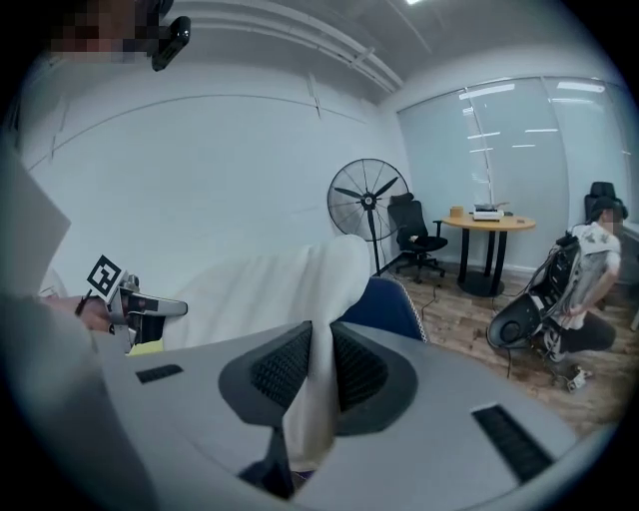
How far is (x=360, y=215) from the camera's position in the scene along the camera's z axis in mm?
1548

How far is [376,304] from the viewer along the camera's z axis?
0.401 metres

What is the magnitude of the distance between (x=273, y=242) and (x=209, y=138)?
965 mm

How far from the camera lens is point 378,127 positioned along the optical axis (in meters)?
2.029

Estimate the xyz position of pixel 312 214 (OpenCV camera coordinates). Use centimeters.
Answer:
(-9.4, -35.6, 139.9)

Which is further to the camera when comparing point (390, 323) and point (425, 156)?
point (425, 156)

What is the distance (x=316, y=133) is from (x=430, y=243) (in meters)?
1.901

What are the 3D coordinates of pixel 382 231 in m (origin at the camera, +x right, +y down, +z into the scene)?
(0.653, -0.222, 1.544)

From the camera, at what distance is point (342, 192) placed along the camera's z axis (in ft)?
4.681

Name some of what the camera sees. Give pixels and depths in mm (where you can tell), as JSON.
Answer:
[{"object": "floor", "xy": [605, 377]}, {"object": "blue chair", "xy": [388, 304], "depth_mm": 384}, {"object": "standing fan", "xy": [367, 204], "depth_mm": 1386}]

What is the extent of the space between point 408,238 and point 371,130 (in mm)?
1756

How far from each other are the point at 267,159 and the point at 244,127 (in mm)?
344

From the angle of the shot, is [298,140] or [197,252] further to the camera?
[298,140]

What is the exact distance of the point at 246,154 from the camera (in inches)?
38.99

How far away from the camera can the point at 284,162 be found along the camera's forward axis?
1186 millimetres

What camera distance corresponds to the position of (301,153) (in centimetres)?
127.2

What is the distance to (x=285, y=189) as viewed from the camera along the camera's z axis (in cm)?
122.0

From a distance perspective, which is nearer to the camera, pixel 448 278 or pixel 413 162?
pixel 448 278
